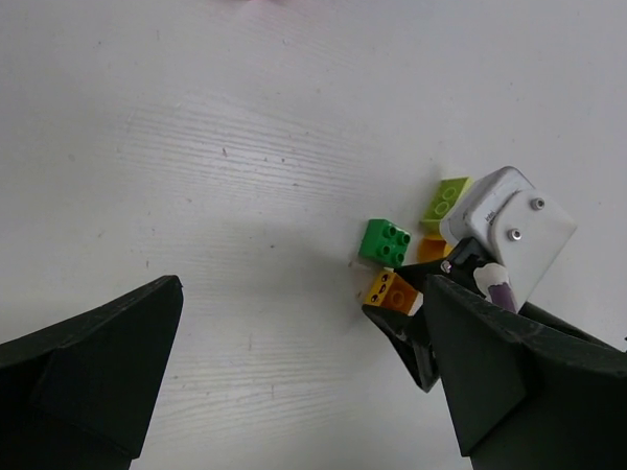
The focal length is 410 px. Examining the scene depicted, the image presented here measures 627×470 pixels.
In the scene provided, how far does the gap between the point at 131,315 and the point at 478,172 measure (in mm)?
370

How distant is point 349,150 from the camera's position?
326 millimetres

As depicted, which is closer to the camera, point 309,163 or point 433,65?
point 309,163

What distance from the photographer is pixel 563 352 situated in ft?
0.249

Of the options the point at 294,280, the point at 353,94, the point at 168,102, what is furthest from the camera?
the point at 353,94

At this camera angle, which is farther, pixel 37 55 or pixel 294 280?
pixel 294 280

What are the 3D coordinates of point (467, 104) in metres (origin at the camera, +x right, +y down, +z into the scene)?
(0.148, -0.125, 0.392)

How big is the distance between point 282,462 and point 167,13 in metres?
0.320

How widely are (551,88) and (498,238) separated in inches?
15.21

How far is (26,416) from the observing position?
7.2 centimetres

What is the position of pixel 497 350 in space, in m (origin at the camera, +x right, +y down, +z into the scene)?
(0.041, 0.026, 0.090)

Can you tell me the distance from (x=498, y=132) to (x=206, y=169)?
30.6cm

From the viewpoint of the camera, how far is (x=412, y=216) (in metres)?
0.361

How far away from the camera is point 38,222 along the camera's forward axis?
22.3cm

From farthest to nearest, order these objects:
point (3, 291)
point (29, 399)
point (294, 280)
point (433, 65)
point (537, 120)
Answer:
point (537, 120) → point (433, 65) → point (294, 280) → point (3, 291) → point (29, 399)

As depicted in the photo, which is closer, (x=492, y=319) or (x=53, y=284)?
(x=492, y=319)

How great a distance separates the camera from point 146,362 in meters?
0.122

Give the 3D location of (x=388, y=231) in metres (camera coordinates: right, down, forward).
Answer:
(0.058, -0.003, 0.317)

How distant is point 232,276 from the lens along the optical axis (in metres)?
0.280

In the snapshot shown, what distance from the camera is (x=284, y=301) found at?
300 mm

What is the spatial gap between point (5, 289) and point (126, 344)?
156mm

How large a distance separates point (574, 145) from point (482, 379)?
49.9 centimetres

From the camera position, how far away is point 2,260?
0.216 m
